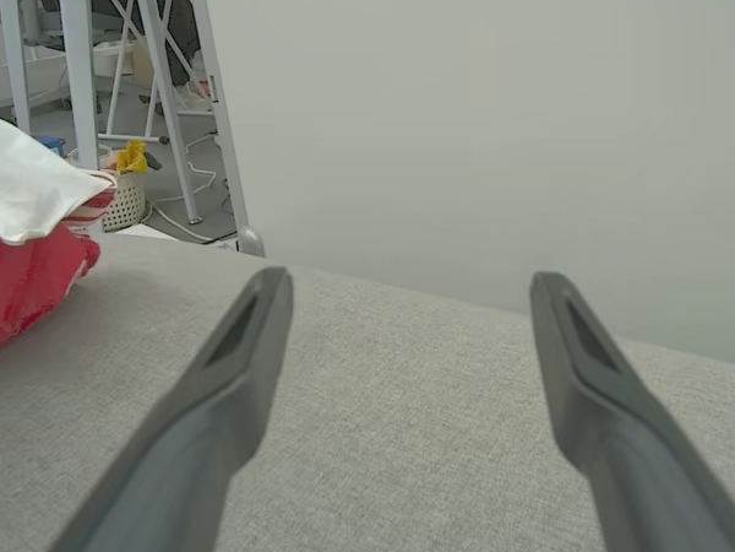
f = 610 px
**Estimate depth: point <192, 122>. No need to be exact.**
267 cm

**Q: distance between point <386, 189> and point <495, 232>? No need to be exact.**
14 cm

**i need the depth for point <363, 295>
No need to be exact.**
43 cm

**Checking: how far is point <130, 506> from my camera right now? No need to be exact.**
7 cm

